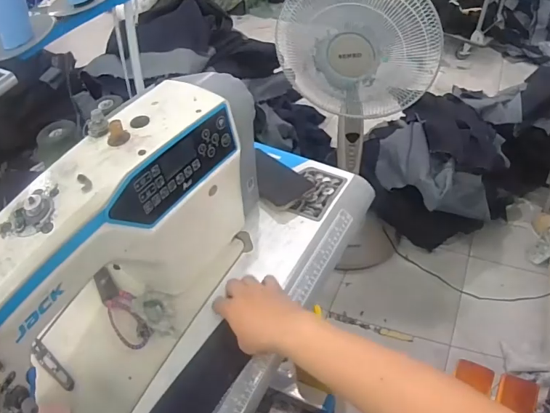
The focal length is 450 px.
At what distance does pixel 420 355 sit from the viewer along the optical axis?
1211 millimetres

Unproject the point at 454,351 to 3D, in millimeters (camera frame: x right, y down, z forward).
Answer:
(500, 432, 1179)

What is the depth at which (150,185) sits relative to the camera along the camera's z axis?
455mm

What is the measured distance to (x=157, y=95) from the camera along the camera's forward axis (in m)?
0.525

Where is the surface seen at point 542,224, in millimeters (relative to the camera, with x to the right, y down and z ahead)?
(950, 71, 1402)

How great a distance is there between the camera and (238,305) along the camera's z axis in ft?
1.624

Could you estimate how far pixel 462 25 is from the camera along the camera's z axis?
89.67 inches

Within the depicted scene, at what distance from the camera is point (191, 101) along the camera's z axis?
514 millimetres

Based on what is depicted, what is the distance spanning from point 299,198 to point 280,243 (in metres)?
0.091

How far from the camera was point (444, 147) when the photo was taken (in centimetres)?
129.4

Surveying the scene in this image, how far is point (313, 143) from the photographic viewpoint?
1723 millimetres

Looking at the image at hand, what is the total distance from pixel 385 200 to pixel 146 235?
1062 mm

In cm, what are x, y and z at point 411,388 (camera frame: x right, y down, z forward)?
(10.8, 15.7, 34.8)

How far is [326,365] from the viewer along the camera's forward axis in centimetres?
39.9

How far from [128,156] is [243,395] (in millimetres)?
289
